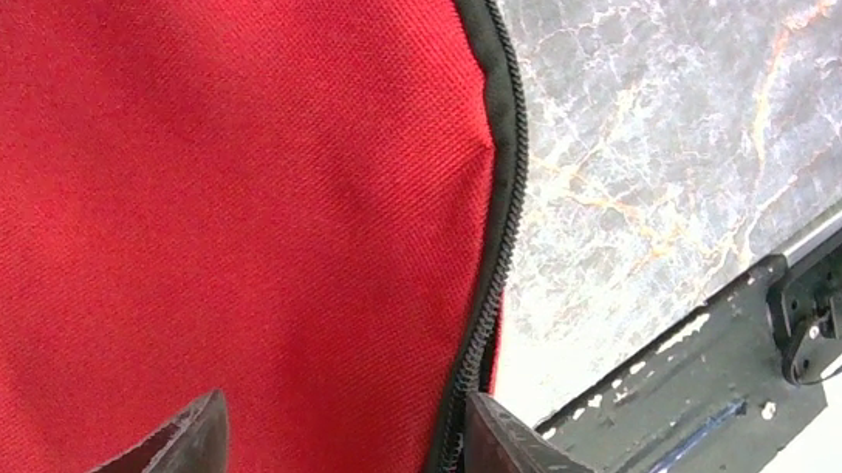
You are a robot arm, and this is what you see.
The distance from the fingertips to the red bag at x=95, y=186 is 0.111 metres.
